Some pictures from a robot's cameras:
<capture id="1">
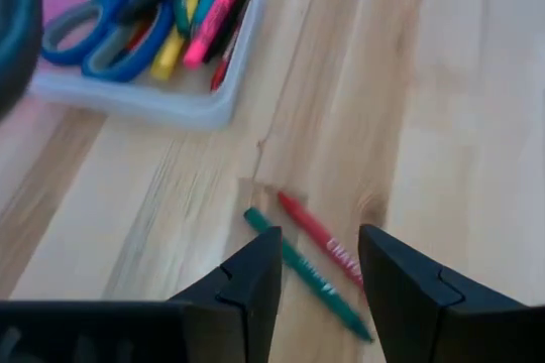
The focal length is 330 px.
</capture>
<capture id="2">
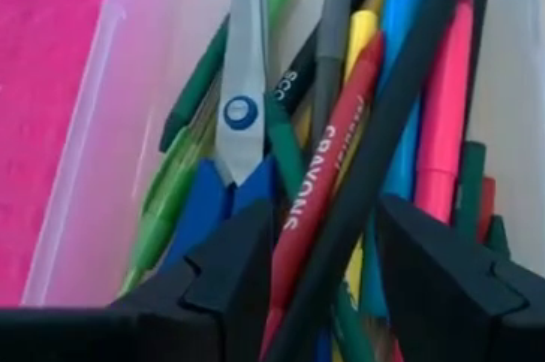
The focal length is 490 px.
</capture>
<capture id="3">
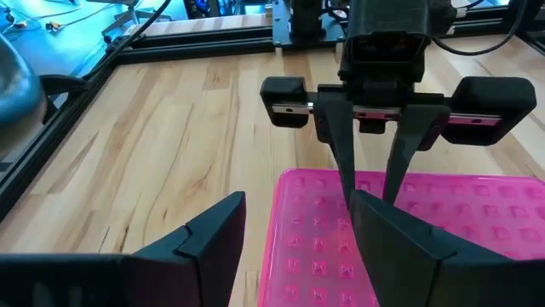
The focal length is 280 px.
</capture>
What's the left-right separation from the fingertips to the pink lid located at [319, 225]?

Right: 2.3 centimeters.

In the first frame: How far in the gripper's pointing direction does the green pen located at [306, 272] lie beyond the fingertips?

Approximately 4.4 centimeters.

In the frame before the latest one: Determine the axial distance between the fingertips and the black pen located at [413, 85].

Approximately 3.7 centimeters.

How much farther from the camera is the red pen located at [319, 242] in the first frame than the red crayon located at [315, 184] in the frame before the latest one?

4.3 centimeters.

